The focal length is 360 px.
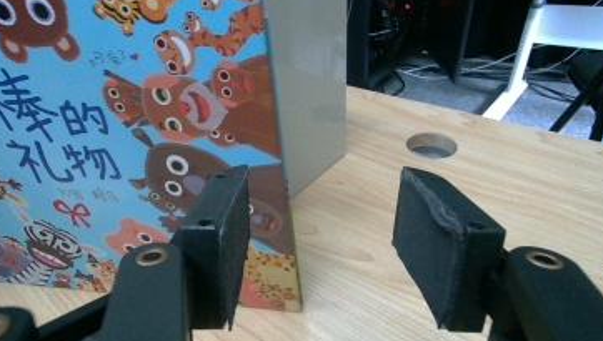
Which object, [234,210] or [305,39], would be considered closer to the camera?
[234,210]

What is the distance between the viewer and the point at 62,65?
158 millimetres

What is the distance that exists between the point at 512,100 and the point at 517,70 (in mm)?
131

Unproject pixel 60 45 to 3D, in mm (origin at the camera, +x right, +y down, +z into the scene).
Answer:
(-104, -54, 153)

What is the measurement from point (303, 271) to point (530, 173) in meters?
0.226

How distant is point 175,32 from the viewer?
0.470ft

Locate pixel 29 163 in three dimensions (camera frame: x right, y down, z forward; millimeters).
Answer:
(-152, -4, 194)

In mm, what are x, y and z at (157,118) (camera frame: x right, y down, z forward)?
(-68, -24, 167)

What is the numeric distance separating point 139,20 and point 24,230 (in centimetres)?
17.6

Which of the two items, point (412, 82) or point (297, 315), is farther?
point (412, 82)

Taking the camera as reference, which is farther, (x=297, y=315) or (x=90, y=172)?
(x=297, y=315)

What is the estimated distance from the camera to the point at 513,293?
2.50 inches

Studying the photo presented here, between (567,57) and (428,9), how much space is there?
67.3cm

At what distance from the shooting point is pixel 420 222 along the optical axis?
0.088 meters

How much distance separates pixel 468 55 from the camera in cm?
186.3

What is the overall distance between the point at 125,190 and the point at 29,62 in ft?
0.246

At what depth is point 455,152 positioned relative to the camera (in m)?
0.370

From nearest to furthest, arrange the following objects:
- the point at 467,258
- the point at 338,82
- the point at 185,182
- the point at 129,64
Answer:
the point at 467,258 < the point at 129,64 < the point at 185,182 < the point at 338,82

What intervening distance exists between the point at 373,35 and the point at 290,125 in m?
1.631

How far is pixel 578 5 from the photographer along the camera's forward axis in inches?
55.17

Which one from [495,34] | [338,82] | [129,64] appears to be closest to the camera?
[129,64]

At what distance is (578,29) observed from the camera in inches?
56.13

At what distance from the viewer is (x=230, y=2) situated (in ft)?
0.439
